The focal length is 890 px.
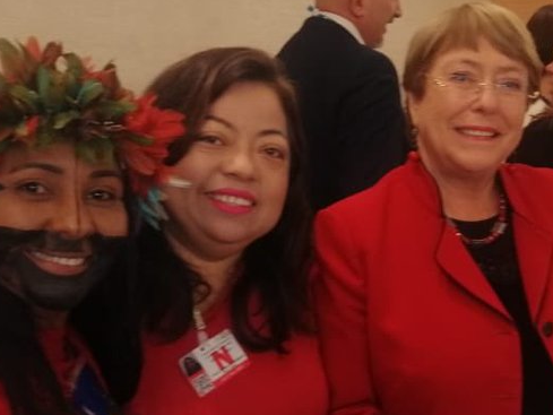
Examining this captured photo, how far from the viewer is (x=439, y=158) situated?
4.92 ft

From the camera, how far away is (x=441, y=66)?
149 cm

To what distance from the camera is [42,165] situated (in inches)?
45.6

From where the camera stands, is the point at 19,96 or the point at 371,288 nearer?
the point at 19,96

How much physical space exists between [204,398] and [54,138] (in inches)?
16.7

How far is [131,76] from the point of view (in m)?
2.64

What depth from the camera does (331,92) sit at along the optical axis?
2.59 meters

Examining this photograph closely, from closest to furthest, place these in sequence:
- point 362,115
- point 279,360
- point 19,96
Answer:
1. point 19,96
2. point 279,360
3. point 362,115

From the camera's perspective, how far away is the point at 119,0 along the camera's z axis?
258 centimetres

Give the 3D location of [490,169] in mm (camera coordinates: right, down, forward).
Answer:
(357, -64, 1468)

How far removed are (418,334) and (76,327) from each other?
1.67ft

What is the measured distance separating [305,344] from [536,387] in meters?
0.39

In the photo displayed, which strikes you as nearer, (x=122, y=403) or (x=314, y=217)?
(x=122, y=403)

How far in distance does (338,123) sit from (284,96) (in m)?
1.16

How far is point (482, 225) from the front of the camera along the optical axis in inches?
58.8

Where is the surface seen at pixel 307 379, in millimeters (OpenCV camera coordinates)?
(48, 267, 1370)

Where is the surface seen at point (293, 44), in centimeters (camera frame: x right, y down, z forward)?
(6, -48, 270)

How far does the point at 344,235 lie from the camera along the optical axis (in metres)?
1.45

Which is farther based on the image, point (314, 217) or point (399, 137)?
point (399, 137)

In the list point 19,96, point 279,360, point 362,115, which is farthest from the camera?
point 362,115

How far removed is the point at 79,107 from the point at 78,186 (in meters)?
0.10

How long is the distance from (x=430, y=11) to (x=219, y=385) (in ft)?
10.9

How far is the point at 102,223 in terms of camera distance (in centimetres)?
119
